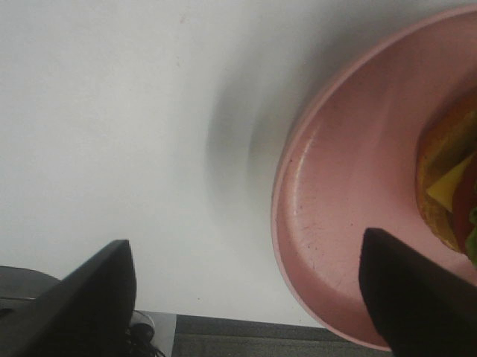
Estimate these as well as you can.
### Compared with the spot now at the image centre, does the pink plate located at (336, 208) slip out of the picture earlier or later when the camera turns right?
later

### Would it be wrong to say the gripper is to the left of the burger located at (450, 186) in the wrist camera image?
no

